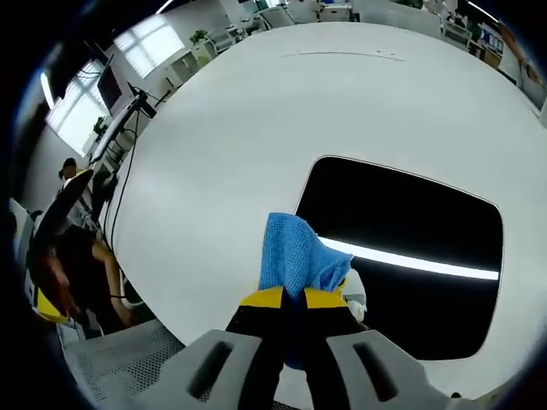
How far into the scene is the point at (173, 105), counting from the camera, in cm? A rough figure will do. 44 cm.
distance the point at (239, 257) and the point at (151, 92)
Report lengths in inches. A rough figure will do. 190 in.
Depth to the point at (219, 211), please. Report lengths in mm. 192 mm.
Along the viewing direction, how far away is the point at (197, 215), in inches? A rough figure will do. 8 in.
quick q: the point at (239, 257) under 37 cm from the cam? Yes.
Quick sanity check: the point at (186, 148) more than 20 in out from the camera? No.
